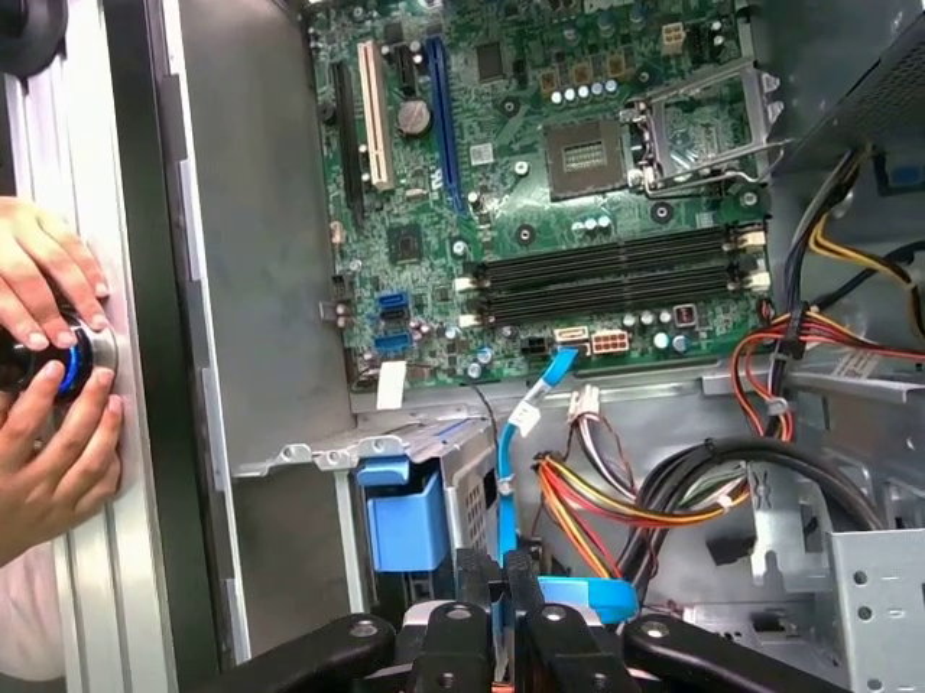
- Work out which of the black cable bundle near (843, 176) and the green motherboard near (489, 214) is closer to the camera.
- The black cable bundle
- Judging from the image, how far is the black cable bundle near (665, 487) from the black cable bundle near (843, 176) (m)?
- 0.17 m
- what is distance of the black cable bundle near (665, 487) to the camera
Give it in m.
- 0.27 m
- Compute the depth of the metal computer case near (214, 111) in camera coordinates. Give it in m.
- 0.26 m
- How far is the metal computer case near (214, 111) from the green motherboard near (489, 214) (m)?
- 0.15 m
